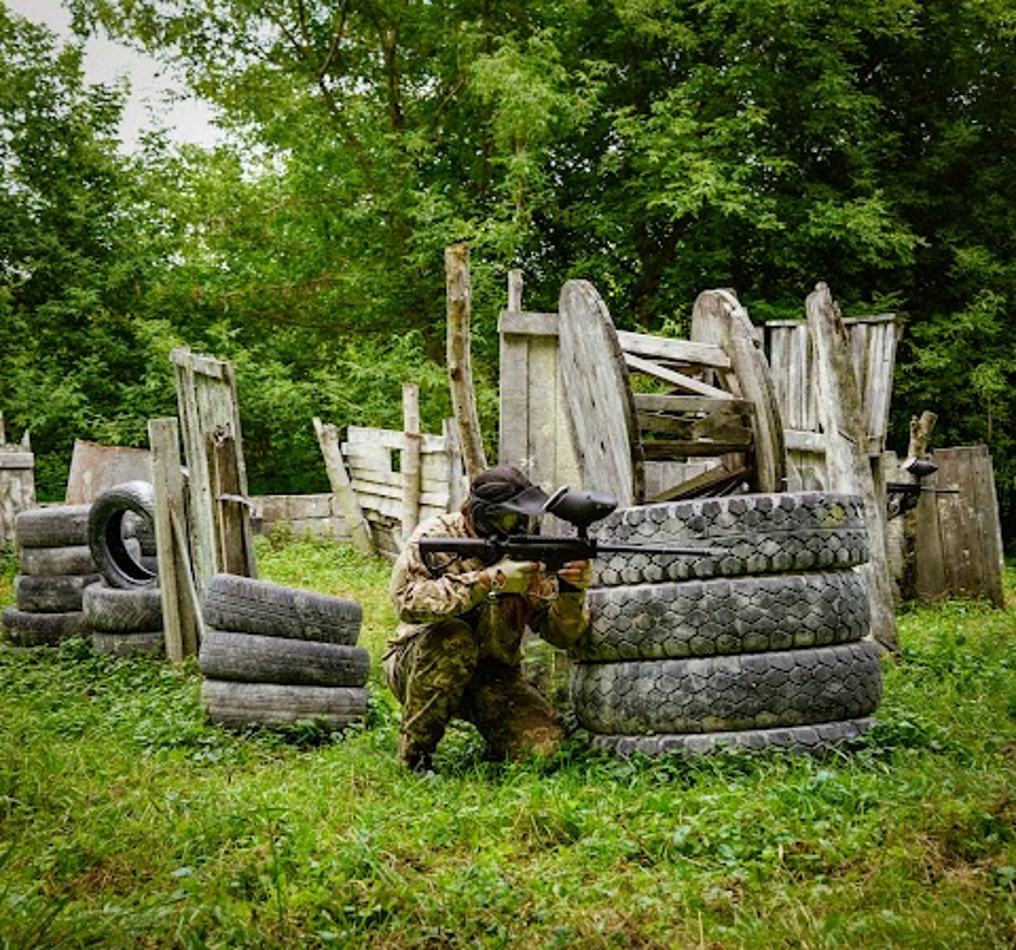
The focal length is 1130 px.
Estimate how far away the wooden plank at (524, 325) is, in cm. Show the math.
Edge pixels: (498, 322), (558, 326)
Actual size ≈ 36.9 cm
Size in pixels = √((558 − 498)² + (326 − 322)²) = 60 px
Depth = focal length × actual size / size in pixels = 1130 × 36.9 / 60 = 695.0 cm
